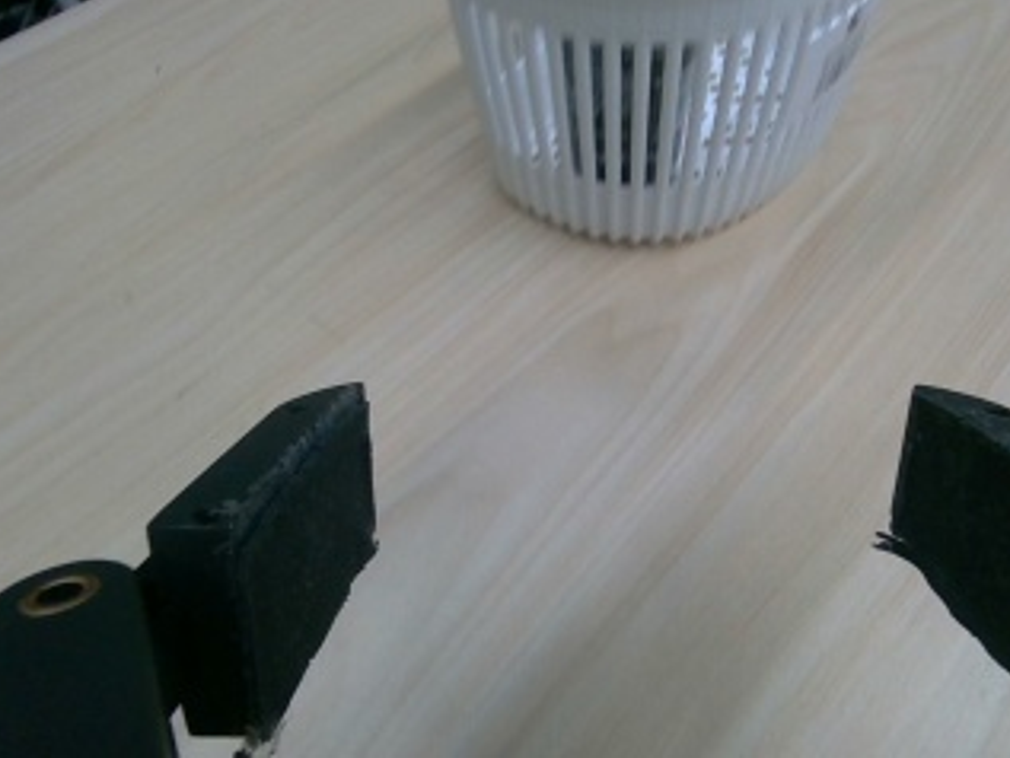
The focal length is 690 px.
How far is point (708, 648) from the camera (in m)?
0.180
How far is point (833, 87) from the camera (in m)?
0.224
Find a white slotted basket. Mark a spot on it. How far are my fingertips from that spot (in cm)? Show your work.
Where the fingertips would meet: at (632, 422), depth ≈ 11.4 cm
White slotted basket: at (661, 97), depth ≈ 19.1 cm
Ahead = object depth - fingertip depth = 19.1 - 11.4 = 7.7 cm
Right of the fingertips ≈ 1.5 cm
Down from the fingertips ≈ -8.5 cm
Distance = sqrt(ahead^2 + right^2 + down^2) = sqrt(7.7^2 + 1.5^2 + (-8.5)^2) = 11.6 cm
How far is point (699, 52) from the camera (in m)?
0.178
